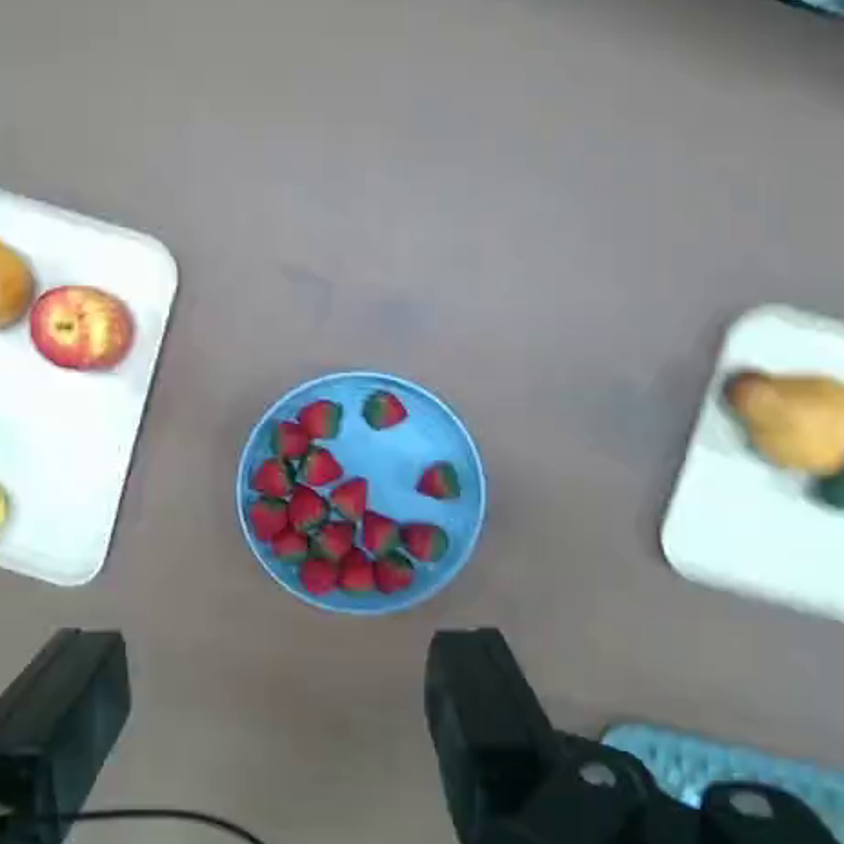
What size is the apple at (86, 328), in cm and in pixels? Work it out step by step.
Physical size ≈ 7.6 cm
Edges: (31, 328), (133, 328)
Apparent size = 133 - 31 = 102 px
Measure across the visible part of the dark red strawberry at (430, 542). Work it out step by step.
Physical size ≈ 3.6 cm
Edges: (402, 542), (448, 542)
Apparent size = 448 - 402 = 46 px
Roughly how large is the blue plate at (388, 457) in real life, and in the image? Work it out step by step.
Physical size ≈ 19.8 cm
Edges: (237, 492), (484, 492)
Apparent size = 484 - 237 = 247 px
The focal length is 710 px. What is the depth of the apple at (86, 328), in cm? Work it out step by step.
Depth = focal length * physical size / apparent size = 710 * 7.6 / 102 = 52.9 cm
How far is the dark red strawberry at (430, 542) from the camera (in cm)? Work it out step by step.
Depth = focal length * physical size / apparent size = 710 * 3.6 / 46 = 55.6 cm
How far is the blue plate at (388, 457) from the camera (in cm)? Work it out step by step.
Depth = focal length * physical size / apparent size = 710 * 19.8 / 247 = 56.9 cm
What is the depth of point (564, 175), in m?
0.540
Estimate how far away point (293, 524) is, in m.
0.564
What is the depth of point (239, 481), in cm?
56.3
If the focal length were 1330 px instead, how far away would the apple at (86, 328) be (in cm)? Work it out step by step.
Depth = focal length * physical size / apparent size = 1330 * 7.6 / 102 = 99.1 cm
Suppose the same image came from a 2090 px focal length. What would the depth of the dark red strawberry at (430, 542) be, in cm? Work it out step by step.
Depth = focal length * physical size / apparent size = 2090 * 3.6 / 46 = 163.6 cm
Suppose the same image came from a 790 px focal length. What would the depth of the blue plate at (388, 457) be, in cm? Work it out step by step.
Depth = focal length * physical size / apparent size = 790 * 19.8 / 247 = 63.3 cm
